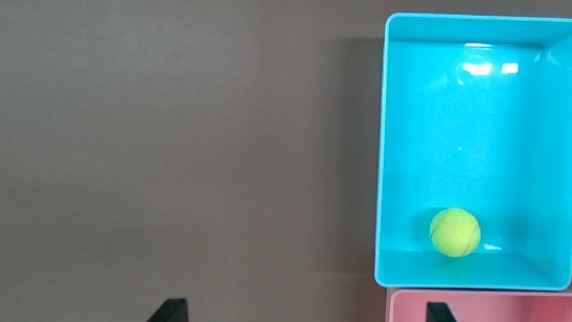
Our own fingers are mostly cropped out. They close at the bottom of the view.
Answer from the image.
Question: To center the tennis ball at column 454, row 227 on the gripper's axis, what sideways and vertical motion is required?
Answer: 16.9 centimeters right / 6.7 centimeters down

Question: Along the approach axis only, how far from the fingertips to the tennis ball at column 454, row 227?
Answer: 36.4 centimeters

